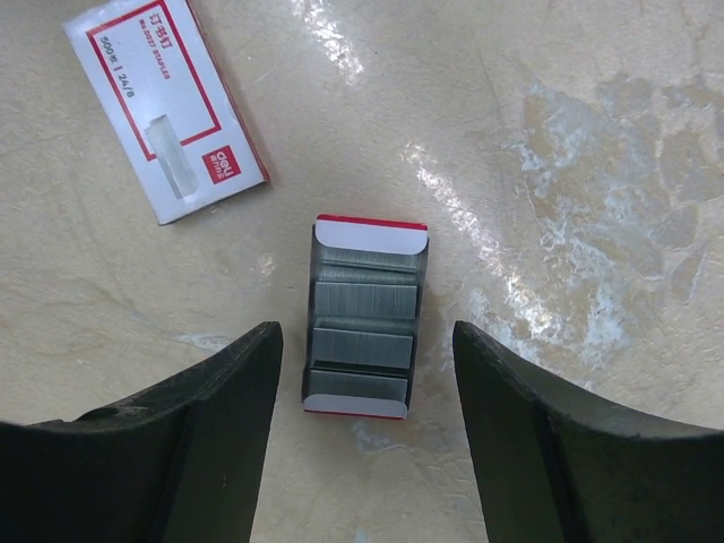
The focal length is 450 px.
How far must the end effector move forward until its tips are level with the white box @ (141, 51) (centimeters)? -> 6.2 centimeters
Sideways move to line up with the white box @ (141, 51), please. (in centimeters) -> 7.1 centimeters to the left
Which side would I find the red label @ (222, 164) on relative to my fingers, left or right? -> left
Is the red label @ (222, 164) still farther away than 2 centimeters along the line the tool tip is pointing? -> yes
